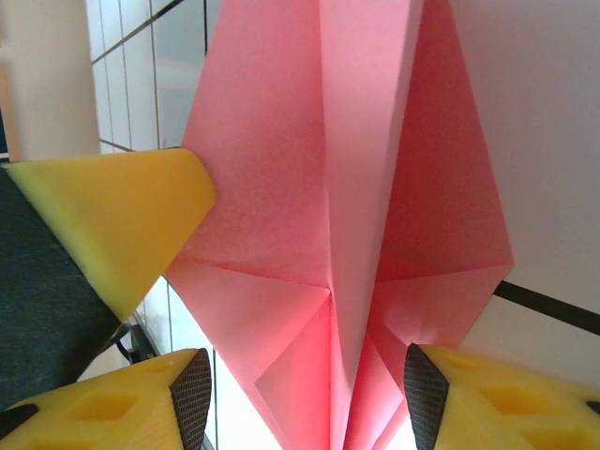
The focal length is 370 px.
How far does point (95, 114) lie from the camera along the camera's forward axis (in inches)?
21.25

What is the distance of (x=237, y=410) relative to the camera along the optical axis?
8.69 inches

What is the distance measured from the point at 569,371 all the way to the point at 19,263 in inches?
4.17

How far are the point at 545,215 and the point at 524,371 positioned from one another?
31 millimetres

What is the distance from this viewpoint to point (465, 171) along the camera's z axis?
84 mm

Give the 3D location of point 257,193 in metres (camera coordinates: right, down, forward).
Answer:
(-0.011, -0.009, 0.098)

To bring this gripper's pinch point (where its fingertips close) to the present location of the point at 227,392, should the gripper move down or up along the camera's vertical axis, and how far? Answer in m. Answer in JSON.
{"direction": "down", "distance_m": 0.069}

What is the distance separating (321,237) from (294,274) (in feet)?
0.05

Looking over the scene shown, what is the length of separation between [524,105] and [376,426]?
9.6 centimetres

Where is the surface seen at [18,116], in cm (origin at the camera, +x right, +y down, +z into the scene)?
(-38.4, -15.3, 50.1)

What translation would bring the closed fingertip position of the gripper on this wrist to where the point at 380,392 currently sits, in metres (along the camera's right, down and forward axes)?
(0.022, 0.014, 0.016)

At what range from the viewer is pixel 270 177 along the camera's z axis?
0.10m

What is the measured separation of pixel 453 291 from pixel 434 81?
0.05 metres

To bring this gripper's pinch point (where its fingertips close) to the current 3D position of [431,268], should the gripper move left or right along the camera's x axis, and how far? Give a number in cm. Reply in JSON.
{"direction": "right", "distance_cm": 3.1}

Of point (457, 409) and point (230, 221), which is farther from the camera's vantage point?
point (230, 221)

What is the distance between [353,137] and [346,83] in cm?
1.1

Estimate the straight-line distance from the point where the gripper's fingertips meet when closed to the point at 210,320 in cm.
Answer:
3.2

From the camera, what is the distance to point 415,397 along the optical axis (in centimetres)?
8.6

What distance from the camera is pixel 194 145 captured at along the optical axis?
3.67 inches

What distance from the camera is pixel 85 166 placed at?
71mm

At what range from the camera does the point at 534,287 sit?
76 millimetres

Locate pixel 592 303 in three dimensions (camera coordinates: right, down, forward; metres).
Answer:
(0.054, 0.014, 0.068)

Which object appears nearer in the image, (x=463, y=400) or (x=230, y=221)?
(x=463, y=400)

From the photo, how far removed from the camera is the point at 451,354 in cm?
8.2
